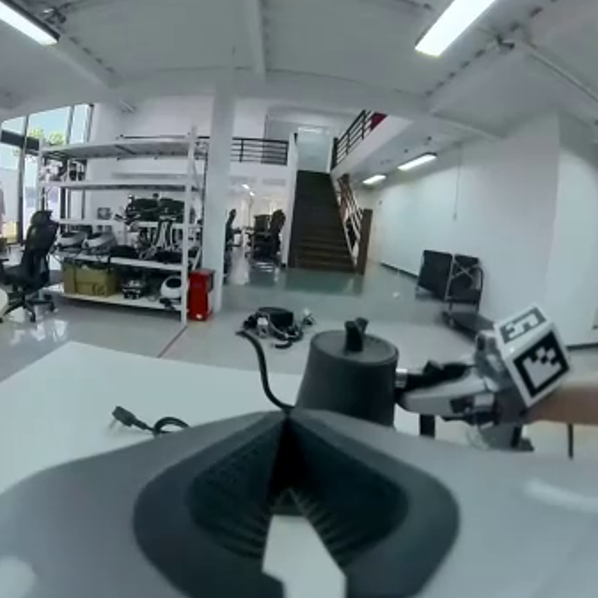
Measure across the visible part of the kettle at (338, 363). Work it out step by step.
True size ≈ 9.2 cm
Edges: (307, 357), (396, 376)
Apparent size = √((396 - 307)² + (376 - 357)²) = 91 px
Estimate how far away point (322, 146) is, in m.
4.97
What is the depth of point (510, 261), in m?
2.80
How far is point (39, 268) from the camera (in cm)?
218.5
